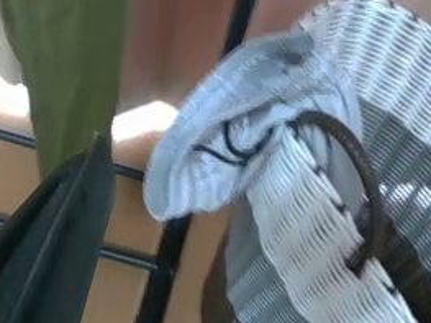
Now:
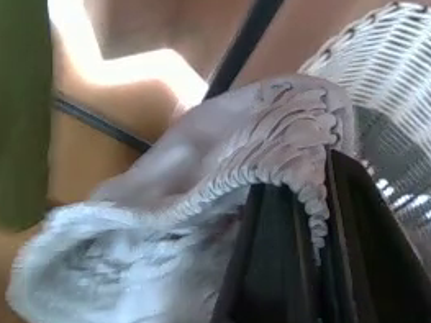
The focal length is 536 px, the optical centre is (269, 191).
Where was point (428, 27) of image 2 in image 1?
[371, 11]
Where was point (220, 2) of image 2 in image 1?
[198, 47]
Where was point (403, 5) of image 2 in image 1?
out of view
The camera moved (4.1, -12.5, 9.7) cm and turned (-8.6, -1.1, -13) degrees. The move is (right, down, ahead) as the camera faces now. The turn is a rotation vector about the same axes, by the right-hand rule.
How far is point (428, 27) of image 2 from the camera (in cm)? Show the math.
Match in image 1: (371, 11)
Lens distortion: small
With the camera's turn undone = (371, 11) rotated by (8.6, 1.1, 13) degrees = (438, -53)
Disparity in y = -53 - 27 = -80 px
Pixels from centre = -53 - 191 = -244 px
Depth = (focal length * move down - pixels from centre * move ahead) / disparity = (536 * (-12.5) - (-244) * 9.7) / (-80) = (-6700 - (-2366.8)) / (-80) = -4333.2 / (-80) = 54.2 cm
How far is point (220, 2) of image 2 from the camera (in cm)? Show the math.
Match in image 1: (198, 47)
Lens distortion: small
With the camera's turn undone = (198, 47) rotated by (8.6, 1.1, 13) degrees = (250, -55)
Disparity in y = -55 - 2 = -57 px
Pixels from centre = -55 - 191 = -246 px
Depth = (focal length * move down - pixels from centre * move ahead) / disparity = (536 * (-12.5) - (-246) * 9.7) / (-57) = (-6700 - (-2386.2)) / (-57) = -4313.8 / (-57) = 75.7 cm
